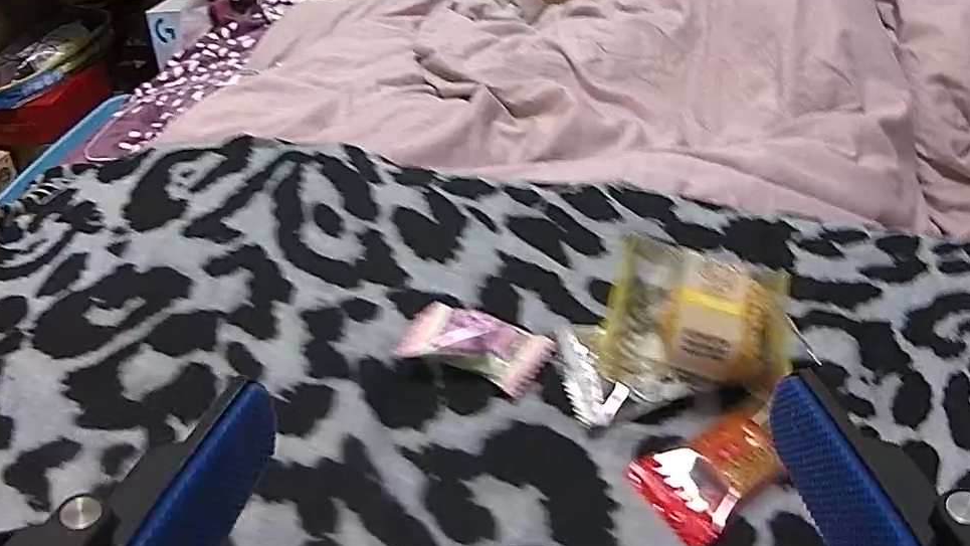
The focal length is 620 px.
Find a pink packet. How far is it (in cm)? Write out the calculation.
Pixel: (466, 339)
Edges: (411, 324), (538, 369)
Size in the image = √((538 − 411)² + (369 − 324)²) = 135 px
Physical size ≈ 4.8 cm
Depth = focal length × physical size ÷ size in the image = 620 × 4.8 ÷ 135 = 22.0 cm
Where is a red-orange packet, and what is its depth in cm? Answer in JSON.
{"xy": [696, 485], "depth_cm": 17.0}
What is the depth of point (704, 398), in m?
0.200
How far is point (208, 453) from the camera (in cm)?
8.3
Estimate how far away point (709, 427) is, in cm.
18.5
